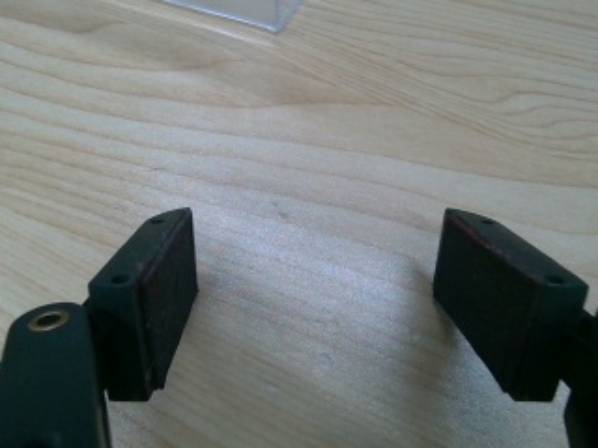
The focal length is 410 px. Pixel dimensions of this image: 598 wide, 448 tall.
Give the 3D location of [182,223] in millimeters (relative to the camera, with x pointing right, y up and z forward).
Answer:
(-25, 0, 86)

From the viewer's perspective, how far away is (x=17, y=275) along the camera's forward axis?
0.107m

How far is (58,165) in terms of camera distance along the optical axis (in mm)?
124

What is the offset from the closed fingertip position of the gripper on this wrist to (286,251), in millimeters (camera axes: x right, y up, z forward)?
(-8, -1, 0)

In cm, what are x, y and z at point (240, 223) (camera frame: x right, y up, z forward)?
(-1.7, 0.0, 11.7)

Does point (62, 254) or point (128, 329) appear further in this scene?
point (62, 254)

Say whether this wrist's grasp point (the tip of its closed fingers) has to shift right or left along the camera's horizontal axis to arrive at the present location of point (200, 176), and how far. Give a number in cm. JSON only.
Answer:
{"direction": "left", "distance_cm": 3.5}

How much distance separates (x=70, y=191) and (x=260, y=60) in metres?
0.080

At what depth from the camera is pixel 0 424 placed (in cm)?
4.4

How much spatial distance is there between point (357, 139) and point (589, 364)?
89mm

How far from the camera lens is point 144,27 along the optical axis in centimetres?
15.6

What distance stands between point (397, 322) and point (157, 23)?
0.142 metres

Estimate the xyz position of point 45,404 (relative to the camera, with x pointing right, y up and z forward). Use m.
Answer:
(-0.030, -0.021, 0.046)

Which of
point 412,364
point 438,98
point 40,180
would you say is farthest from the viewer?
point 438,98

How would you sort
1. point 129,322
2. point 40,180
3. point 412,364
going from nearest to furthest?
point 129,322
point 412,364
point 40,180

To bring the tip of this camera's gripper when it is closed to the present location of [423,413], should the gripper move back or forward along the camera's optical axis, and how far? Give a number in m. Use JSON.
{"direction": "back", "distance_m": 0.018}

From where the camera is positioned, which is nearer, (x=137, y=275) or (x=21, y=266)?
(x=137, y=275)

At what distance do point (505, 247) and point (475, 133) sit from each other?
0.238ft

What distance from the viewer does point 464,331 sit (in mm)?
87

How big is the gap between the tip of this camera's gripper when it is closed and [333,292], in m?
0.013

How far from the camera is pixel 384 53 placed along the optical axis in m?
0.153

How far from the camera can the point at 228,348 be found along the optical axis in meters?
0.100

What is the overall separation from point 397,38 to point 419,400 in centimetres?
12.9

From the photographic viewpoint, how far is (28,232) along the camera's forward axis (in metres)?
0.113

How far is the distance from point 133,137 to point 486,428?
0.128 metres

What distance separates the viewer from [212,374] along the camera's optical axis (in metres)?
0.096

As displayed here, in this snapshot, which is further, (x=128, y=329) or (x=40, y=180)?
(x=40, y=180)
